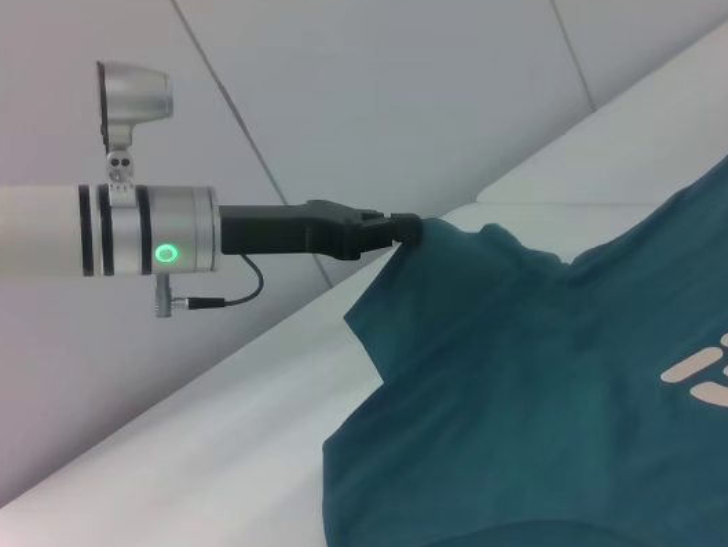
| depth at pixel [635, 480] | 38 centimeters |
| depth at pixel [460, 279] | 63 centimeters |
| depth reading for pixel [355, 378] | 67 centimeters |
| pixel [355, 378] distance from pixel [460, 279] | 12 centimeters |
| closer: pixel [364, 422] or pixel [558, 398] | pixel [558, 398] |
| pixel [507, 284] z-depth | 63 centimeters |
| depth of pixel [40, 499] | 78 centimeters |
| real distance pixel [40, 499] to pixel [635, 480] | 59 centimeters |
